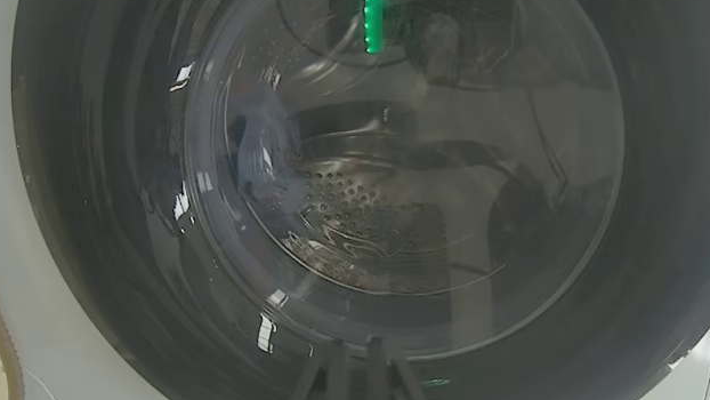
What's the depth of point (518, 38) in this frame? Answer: 364mm
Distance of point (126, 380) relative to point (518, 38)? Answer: 415mm
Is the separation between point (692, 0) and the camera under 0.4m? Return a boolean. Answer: true
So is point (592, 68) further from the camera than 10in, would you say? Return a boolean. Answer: true
